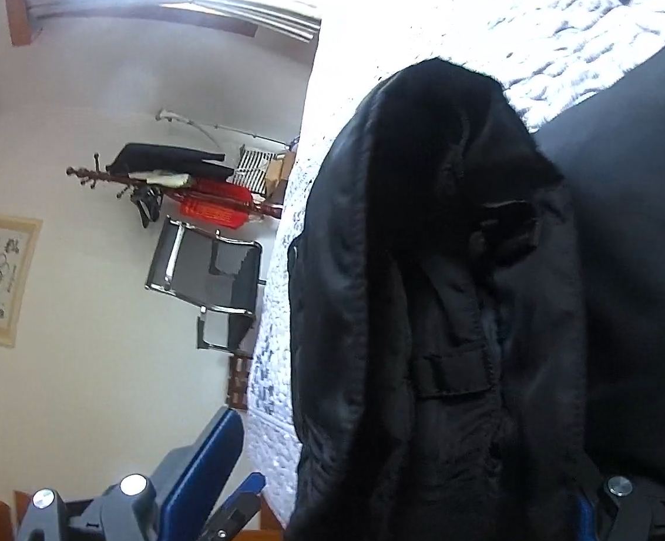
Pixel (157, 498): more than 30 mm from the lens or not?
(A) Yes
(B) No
(A) Yes
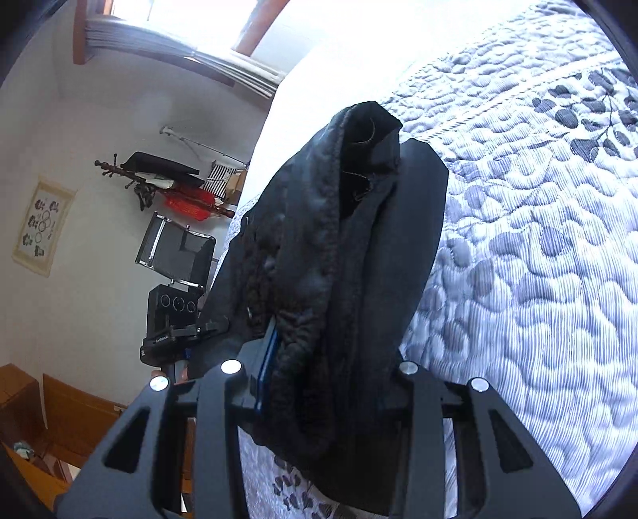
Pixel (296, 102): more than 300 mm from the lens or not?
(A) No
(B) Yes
(B) Yes
